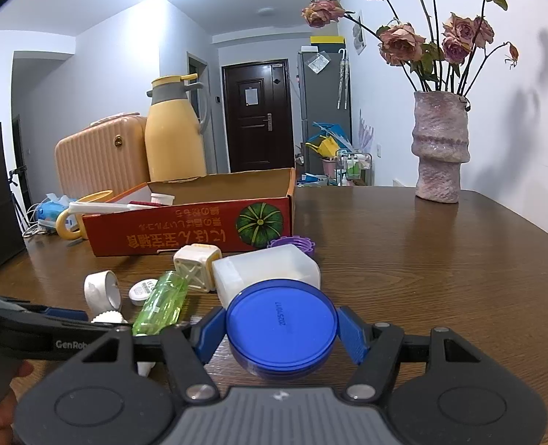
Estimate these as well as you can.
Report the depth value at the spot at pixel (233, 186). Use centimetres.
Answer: 55.2 centimetres
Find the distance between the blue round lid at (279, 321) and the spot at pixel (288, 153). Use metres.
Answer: 4.729 metres
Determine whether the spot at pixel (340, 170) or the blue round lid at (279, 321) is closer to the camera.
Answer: the blue round lid at (279, 321)
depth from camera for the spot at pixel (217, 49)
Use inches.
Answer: 164.0 inches
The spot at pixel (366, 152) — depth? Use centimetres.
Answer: 218.0 centimetres
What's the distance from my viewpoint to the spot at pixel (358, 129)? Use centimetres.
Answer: 249.1 centimetres
